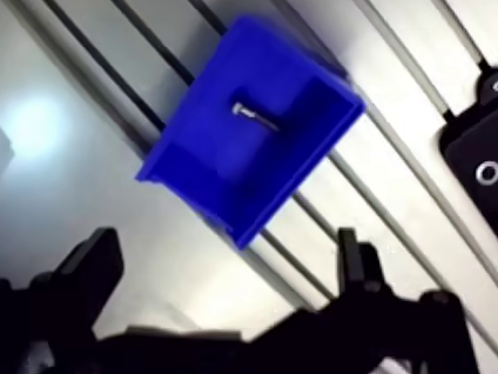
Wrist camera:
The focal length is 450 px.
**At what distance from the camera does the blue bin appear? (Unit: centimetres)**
39.6

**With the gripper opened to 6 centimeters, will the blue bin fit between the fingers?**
No

